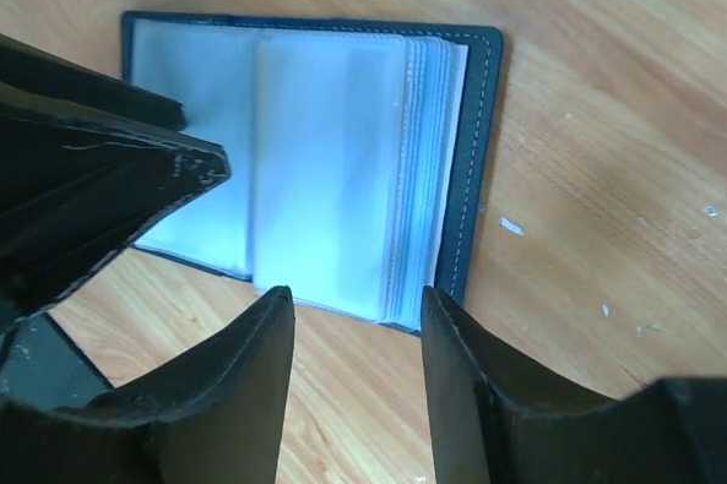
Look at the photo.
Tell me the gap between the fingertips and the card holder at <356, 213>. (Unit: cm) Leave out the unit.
4.6
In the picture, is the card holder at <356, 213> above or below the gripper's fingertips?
above
